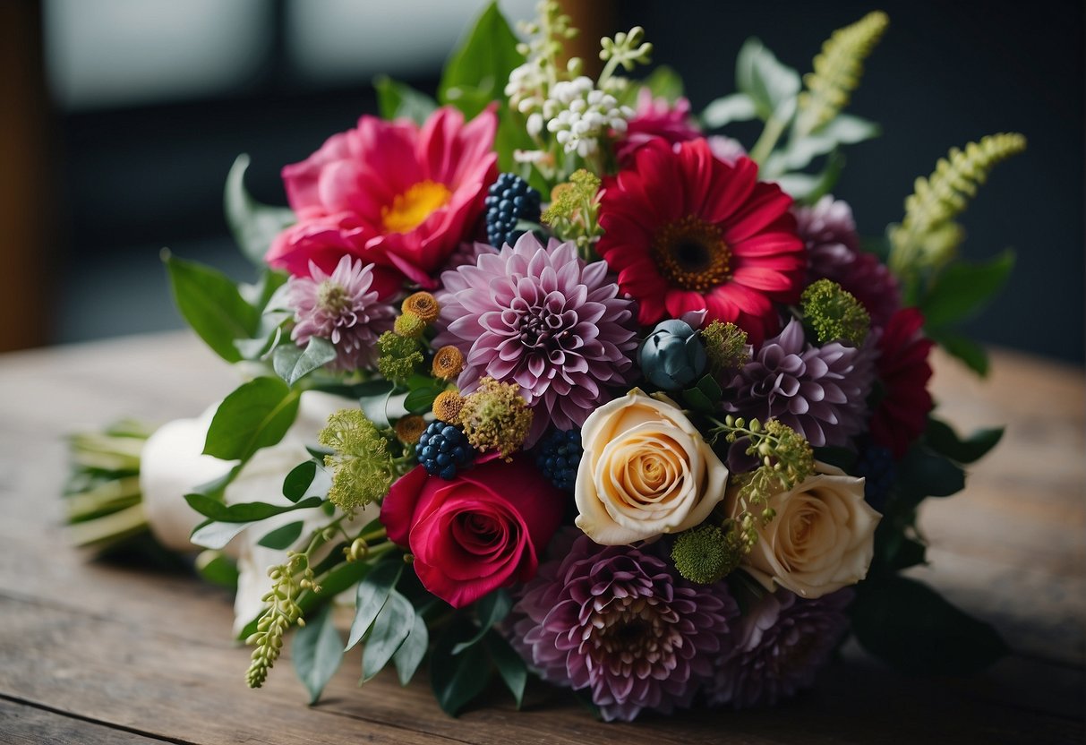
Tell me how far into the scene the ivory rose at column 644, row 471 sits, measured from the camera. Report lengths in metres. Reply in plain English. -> The ivory rose at column 644, row 471 is at a depth of 0.532 metres.
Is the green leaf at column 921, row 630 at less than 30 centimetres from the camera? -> Nope
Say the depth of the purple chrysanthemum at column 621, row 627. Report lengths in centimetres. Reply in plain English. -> Looking through the camera, the purple chrysanthemum at column 621, row 627 is about 56.3 centimetres away.
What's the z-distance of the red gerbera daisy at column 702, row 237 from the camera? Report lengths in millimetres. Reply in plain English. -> From the lens, the red gerbera daisy at column 702, row 237 is about 585 millimetres away.
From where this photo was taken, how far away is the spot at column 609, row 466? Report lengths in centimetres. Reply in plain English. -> The spot at column 609, row 466 lies at roughly 52.8 centimetres from the camera.
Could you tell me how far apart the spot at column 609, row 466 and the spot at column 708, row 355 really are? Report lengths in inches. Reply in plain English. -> The direct distance between the spot at column 609, row 466 and the spot at column 708, row 355 works out to 2.2 inches.
